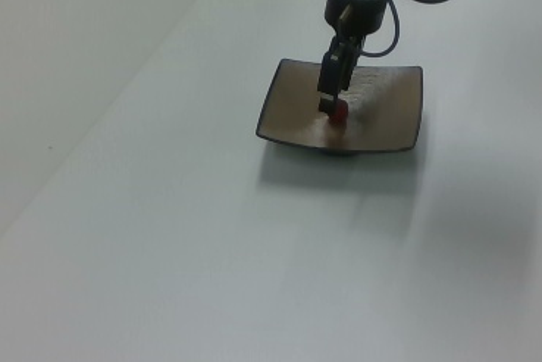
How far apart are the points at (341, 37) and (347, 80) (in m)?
0.123
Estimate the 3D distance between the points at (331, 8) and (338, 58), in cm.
6.5
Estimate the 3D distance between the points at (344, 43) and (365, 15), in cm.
4.7
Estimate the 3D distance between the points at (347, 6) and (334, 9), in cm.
2.0
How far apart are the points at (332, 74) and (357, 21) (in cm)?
7.3
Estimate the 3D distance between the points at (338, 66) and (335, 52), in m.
0.020
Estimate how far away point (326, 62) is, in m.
1.127
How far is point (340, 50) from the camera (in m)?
1.131
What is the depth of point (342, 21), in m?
1.121
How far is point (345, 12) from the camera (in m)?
1.113
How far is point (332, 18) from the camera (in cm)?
113.1
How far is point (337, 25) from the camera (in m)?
1.129
